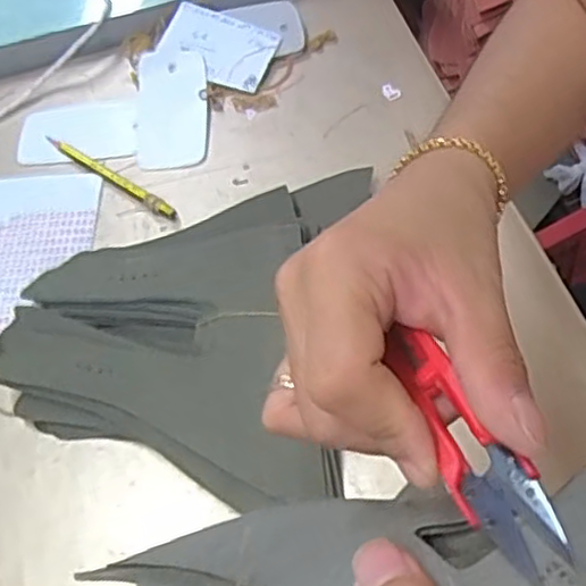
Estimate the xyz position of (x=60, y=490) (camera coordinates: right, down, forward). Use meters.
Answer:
(-0.131, 0.110, 0.466)

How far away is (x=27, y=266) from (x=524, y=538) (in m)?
0.427

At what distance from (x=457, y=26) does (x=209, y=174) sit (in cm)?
34.9

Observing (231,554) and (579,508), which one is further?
(231,554)

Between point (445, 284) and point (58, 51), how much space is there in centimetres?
49.7

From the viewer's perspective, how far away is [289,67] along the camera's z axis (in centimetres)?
57.4

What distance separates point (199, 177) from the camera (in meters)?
0.542

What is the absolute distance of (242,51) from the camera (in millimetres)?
579

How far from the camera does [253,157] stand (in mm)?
546

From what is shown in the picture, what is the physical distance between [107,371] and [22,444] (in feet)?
0.247

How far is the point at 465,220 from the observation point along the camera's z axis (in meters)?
0.235

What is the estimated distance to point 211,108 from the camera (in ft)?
1.860

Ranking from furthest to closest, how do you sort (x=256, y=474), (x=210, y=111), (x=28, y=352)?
1. (x=210, y=111)
2. (x=28, y=352)
3. (x=256, y=474)

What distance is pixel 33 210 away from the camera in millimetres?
549

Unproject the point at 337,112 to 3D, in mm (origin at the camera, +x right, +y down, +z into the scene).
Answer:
(35, -140, 553)

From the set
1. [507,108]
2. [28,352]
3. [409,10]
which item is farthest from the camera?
[409,10]

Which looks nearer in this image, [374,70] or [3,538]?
[3,538]

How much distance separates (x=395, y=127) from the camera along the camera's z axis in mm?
541

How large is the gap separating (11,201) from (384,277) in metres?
0.416

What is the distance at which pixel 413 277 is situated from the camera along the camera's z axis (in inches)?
8.64

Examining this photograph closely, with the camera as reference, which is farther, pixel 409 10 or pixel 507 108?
pixel 409 10

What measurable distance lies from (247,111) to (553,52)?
29.0 centimetres

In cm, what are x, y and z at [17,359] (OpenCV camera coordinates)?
(-15.5, 3.5, 45.3)
